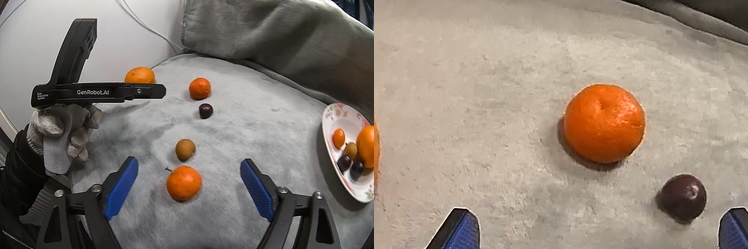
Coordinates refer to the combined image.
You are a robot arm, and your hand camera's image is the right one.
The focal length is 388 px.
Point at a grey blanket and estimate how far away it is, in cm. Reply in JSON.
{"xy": [494, 44], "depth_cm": 22.6}
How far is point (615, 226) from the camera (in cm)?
17.4
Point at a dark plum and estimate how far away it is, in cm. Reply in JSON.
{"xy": [682, 196], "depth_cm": 18.4}
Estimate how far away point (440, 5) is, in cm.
23.5
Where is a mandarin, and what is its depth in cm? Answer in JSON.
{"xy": [603, 123], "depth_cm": 18.3}
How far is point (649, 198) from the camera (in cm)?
19.2
